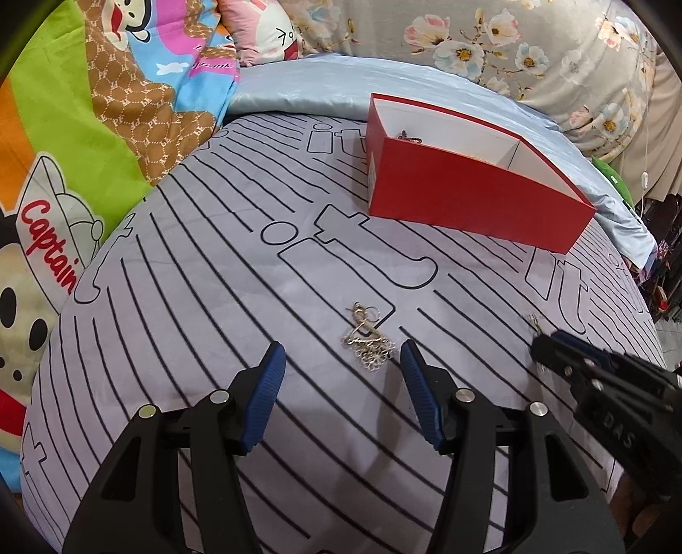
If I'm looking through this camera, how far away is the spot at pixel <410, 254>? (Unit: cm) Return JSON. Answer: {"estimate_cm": 17.7}
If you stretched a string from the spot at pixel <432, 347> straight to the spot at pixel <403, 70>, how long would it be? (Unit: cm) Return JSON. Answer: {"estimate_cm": 100.5}
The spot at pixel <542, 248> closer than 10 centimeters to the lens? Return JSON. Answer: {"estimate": false}
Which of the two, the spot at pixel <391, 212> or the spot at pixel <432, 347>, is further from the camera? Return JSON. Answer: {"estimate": "spot at pixel <391, 212>"}
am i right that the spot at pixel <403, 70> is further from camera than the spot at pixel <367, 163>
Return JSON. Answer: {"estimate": true}
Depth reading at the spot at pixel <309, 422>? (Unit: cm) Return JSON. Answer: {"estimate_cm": 10.5}
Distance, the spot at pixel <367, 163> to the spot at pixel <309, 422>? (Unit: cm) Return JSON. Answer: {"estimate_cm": 23.5}
